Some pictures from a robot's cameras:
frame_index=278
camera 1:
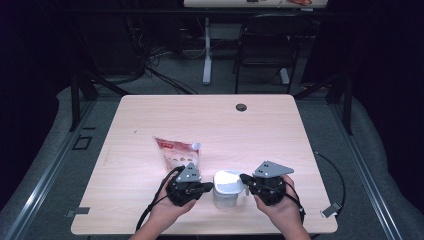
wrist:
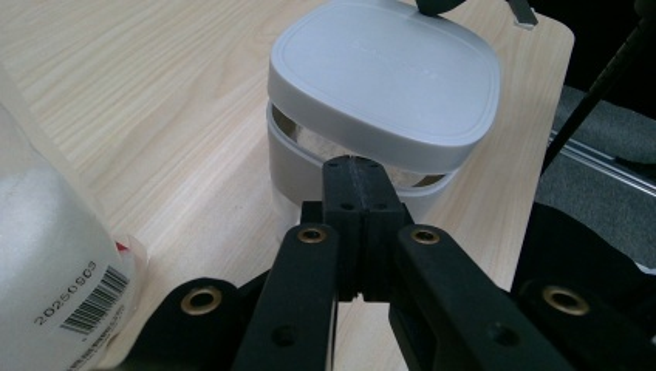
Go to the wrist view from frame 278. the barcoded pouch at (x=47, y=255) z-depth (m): 0.104
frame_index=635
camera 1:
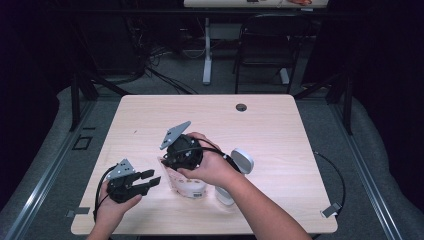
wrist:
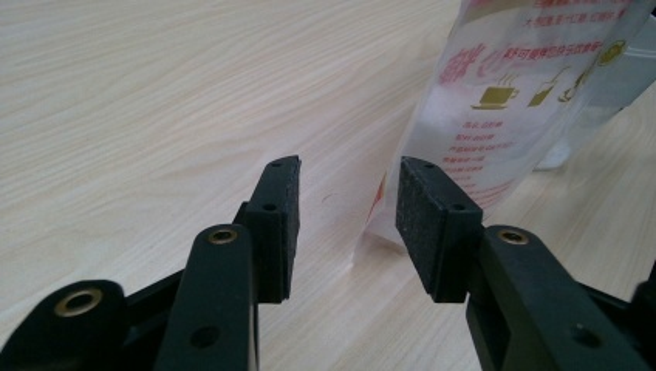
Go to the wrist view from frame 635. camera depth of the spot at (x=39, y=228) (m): 0.182
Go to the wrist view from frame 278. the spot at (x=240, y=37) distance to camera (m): 0.299
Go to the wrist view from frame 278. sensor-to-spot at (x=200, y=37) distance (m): 0.294
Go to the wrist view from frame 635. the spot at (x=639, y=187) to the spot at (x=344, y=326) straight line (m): 0.270
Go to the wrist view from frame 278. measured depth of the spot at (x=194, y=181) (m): 0.219
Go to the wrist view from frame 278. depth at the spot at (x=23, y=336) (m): 0.108
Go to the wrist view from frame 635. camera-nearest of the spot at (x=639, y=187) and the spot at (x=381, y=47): spot at (x=639, y=187)
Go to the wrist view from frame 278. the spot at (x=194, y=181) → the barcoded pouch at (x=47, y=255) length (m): 0.118
